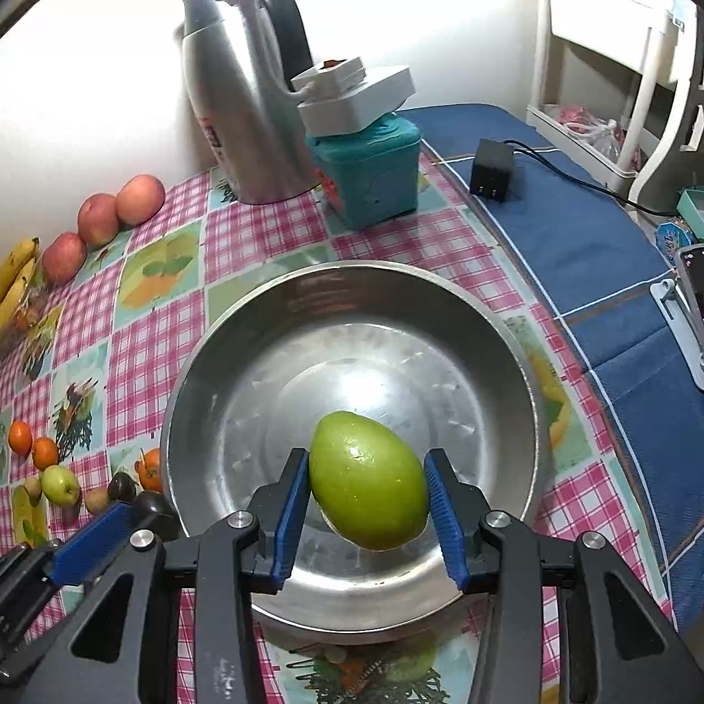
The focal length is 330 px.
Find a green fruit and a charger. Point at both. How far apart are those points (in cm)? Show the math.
Green fruit: at (367, 480), depth ≈ 10.0 cm
Charger: at (494, 157), depth ≈ 25.4 cm
Difference across the image ≈ 27.1 cm
Depth difference = 25.4 − 10.0 = 15.4 cm
Distance = √(difference across the image² + depth difference²) = √(27.1² + 15.4²) = 31.2 cm
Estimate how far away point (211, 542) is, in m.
0.067
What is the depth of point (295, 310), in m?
0.234
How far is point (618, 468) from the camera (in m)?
0.172
